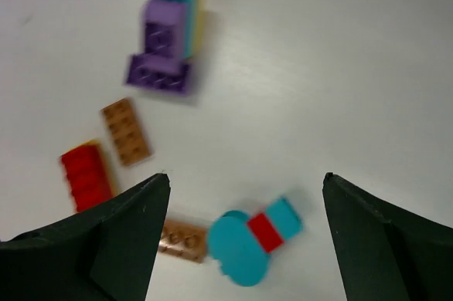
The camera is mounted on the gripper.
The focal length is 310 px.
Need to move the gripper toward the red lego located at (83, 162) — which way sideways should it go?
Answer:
Left
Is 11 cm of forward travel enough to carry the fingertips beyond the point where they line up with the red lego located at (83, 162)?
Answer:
Yep
